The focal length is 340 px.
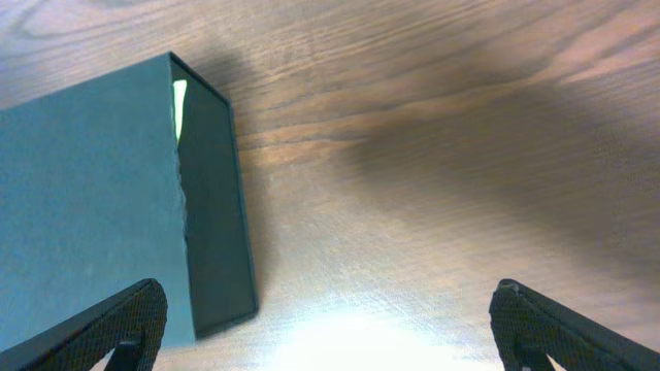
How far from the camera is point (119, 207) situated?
205 mm

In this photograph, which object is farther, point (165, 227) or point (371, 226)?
point (371, 226)

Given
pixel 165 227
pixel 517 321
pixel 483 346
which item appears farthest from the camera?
pixel 483 346

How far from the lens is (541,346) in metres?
0.075

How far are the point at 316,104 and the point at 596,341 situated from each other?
0.248 m

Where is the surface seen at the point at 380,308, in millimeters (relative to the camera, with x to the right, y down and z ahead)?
(38, 89, 238)

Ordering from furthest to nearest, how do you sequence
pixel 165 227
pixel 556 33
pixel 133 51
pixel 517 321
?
pixel 133 51
pixel 556 33
pixel 165 227
pixel 517 321

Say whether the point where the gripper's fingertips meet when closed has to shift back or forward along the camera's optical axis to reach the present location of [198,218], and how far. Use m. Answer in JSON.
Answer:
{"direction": "forward", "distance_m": 0.112}

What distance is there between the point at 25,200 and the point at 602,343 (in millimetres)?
302

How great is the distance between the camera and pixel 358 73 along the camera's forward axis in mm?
279

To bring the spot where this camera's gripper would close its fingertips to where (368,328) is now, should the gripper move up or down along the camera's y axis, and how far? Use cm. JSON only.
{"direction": "down", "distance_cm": 6.8}

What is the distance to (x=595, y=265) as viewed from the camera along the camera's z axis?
0.704 feet

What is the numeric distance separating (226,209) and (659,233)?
0.940ft

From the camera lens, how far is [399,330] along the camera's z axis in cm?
23.3

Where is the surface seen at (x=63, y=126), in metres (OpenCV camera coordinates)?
(-0.182, -0.040, 0.229)

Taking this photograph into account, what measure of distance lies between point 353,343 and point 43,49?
1.465 feet

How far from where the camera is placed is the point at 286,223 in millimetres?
267

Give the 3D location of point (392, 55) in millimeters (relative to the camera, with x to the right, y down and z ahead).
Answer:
(54, -107, 276)

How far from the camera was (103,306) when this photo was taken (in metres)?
0.074

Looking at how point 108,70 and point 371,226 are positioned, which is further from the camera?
point 108,70

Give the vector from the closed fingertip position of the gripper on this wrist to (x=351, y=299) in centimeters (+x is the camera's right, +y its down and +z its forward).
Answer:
(1.8, 4.9, 14.9)

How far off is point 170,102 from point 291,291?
0.518 ft

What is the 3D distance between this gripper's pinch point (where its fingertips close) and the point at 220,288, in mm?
139

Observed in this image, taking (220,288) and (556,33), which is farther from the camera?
(556,33)

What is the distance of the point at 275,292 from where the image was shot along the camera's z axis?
25.7cm

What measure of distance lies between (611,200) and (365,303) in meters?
0.179

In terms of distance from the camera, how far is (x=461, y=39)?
26.5 centimetres
